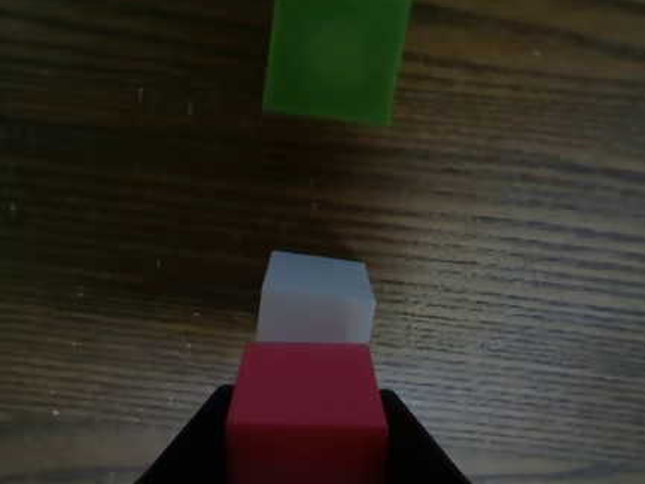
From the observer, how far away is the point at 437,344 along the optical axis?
14.0 cm

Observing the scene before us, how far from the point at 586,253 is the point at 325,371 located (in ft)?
0.28

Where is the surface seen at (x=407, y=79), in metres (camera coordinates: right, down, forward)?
(0.021, -0.040, 0.120)

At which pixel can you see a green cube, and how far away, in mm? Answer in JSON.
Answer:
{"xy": [337, 46], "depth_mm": 93}

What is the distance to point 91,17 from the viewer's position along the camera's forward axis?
0.375ft

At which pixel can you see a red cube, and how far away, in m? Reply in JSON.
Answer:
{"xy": [309, 434], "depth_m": 0.078}

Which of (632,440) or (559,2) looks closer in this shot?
(559,2)

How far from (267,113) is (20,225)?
0.244 ft

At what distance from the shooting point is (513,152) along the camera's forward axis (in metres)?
0.13

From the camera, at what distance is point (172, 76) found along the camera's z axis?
0.12m

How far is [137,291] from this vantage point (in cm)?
13.3

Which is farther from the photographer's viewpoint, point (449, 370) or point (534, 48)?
point (449, 370)

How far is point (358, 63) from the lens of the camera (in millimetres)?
94

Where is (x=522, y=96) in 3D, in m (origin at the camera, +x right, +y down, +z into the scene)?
(0.050, -0.036, 0.122)

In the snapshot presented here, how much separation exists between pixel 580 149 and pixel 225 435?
110 millimetres

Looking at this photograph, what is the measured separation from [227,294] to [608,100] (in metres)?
0.11

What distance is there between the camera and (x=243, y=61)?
0.12 m

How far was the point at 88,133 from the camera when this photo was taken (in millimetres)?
122

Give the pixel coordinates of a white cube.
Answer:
(316,295)

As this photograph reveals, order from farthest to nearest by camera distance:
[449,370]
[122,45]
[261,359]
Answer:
1. [449,370]
2. [122,45]
3. [261,359]
